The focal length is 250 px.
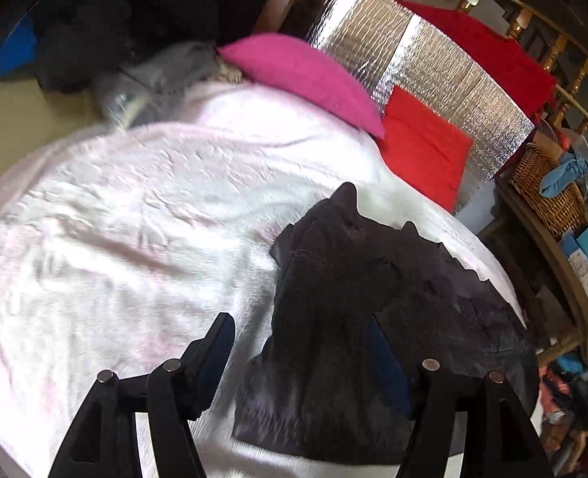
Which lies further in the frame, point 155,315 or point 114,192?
point 114,192

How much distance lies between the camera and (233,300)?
201 millimetres

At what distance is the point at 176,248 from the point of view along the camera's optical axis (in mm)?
215

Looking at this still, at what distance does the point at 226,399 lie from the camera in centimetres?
14.2

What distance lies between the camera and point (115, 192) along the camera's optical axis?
234 mm

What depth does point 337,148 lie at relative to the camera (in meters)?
0.494

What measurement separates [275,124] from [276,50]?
174 millimetres

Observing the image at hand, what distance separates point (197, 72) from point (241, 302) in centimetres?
46.8

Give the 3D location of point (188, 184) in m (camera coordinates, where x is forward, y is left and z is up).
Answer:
(0.285, 0.133, 0.070)

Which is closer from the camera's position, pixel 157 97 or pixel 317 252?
pixel 317 252

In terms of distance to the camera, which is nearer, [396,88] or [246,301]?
[246,301]

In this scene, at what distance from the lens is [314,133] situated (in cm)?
48.4

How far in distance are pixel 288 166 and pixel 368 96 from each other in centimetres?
28.3

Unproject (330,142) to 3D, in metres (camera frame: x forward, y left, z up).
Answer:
(0.491, -0.076, 0.207)

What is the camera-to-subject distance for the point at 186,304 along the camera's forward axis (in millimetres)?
183

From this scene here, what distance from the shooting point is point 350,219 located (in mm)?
261

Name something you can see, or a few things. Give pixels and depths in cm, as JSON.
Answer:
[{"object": "pale blanket", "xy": [122, 227], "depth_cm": 20.7}]

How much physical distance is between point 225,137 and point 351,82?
11.93 inches
